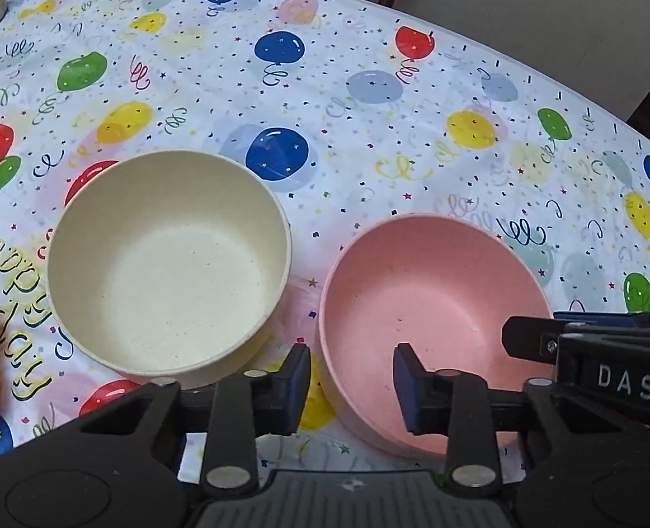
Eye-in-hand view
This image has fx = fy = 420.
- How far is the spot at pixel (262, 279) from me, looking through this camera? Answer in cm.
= 22.5
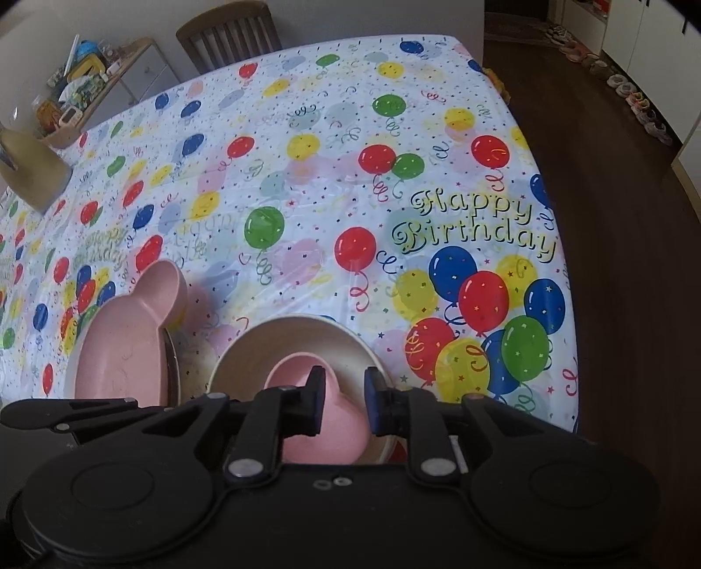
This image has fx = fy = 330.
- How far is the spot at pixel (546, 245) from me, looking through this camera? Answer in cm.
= 25.9
